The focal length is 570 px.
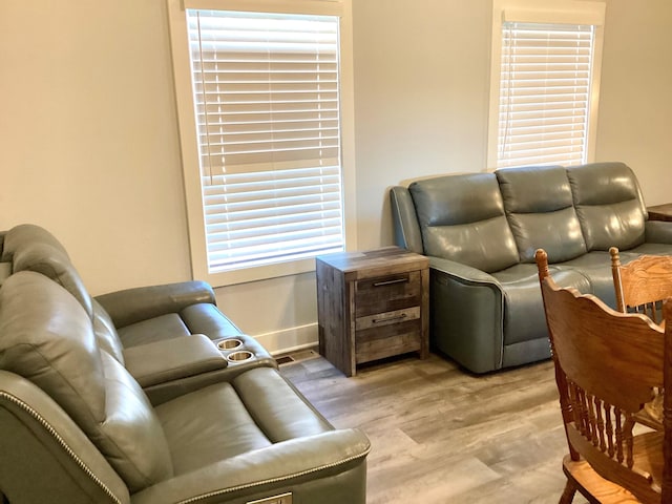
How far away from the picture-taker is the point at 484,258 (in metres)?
3.53

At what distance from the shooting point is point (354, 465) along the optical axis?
151 cm

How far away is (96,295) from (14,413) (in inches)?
78.0

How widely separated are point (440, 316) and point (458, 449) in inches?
37.9

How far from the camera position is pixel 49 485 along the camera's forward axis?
3.92ft

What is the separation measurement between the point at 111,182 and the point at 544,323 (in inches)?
95.3

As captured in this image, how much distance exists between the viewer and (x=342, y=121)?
3436 millimetres

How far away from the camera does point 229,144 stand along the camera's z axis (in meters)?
3.17

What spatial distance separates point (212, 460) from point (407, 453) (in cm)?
107

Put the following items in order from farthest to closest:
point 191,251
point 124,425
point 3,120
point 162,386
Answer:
point 191,251, point 3,120, point 162,386, point 124,425

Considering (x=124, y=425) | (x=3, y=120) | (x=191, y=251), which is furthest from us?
(x=191, y=251)

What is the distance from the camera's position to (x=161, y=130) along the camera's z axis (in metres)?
3.00

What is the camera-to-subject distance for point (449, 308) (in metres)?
3.21

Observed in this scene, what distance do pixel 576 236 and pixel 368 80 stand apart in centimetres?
174

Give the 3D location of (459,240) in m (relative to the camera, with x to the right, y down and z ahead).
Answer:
(0.76, -0.07, 3.50)

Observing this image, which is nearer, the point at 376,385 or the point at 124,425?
the point at 124,425

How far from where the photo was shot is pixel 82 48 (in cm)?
275

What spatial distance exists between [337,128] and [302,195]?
459 millimetres

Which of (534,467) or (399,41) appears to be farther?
(399,41)

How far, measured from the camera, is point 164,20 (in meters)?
2.89

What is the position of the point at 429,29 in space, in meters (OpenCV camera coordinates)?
(0.59, -1.40, 3.58)

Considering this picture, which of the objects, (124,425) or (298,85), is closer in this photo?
(124,425)

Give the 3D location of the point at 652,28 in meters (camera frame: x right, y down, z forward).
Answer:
(2.46, -1.74, 4.44)
